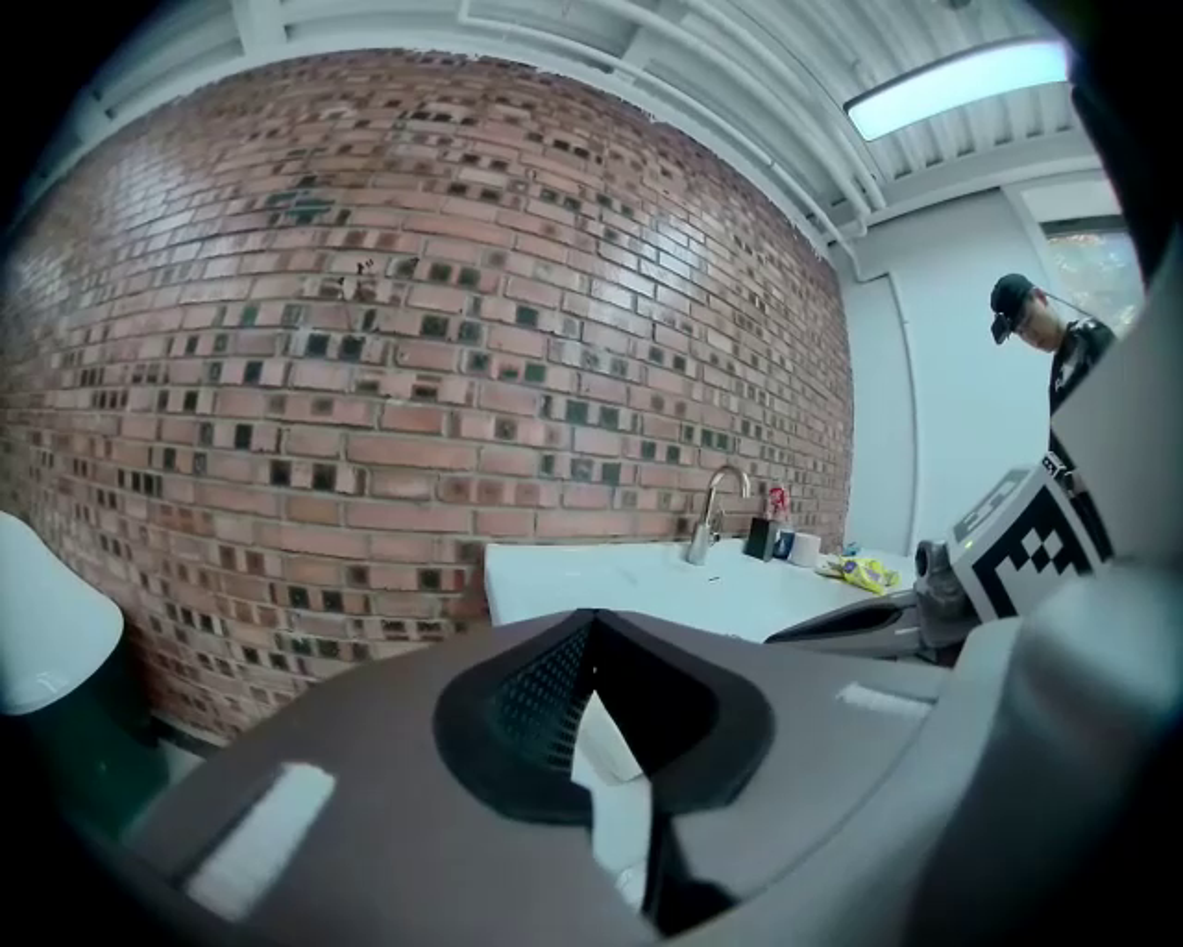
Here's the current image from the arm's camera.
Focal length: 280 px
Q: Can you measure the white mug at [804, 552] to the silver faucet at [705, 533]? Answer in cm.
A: 38.7 centimetres
